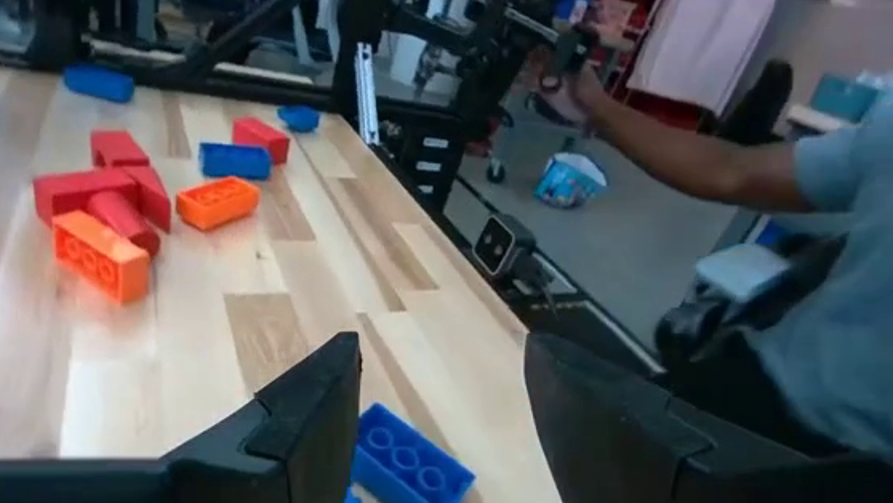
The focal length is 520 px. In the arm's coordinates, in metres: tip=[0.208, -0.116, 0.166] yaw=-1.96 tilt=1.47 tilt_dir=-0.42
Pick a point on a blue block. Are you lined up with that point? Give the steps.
Blue block: at (412, 476)
Where the gripper would land, going straight down: below the picture
Offset right in the picture ≈ 0.036 m
Offset up in the picture ≈ 0.091 m
Picture right, in the arm's axes = (cos(yaw), sin(yaw)) = (cos(-1.96), sin(-1.96)) = (-0.379, -0.925)
Picture up, in the arm's axes = (-sin(yaw), cos(yaw)) = (0.925, -0.379)
Move = offset right × picture right + offset up × picture up = 0.036 × (-0.379, -0.925) + 0.091 × (0.925, -0.379) = (0.071, -0.068) m
Goal = tip + move = (0.208, -0.116) + (0.071, -0.068) = (0.279, -0.184) m
Length of the move = √(0.071² + (-0.068)²) = 0.098 m
Lined up (within 0.02 m)? 0.098 ≥ 0.02, so no
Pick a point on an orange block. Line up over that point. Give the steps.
Orange block: at (95, 253)
Where the gripper would land, going straight down: below the picture
Offset right in the picture ≈ -0.169 m
Offset up in the picture ≈ 0.200 m
Picture right, in the arm's axes = (cos(yaw), sin(yaw)) = (cos(-1.96), sin(-1.96)) = (-0.379, -0.925)
Picture up, in the arm's axes = (-sin(yaw), cos(yaw)) = (0.925, -0.379)
Move = offset right × picture right + offset up × picture up = -0.169 × (-0.379, -0.925) + 0.200 × (0.925, -0.379) = (0.249, 0.081) m
Goal = tip + move = (0.208, -0.116) + (0.249, 0.081) = (0.457, -0.035) m
Length of the move = √(0.249² + 0.081²) = 0.262 m
Lined up to begin with (within 0.02 m)? 0.262 ≥ 0.02, so no
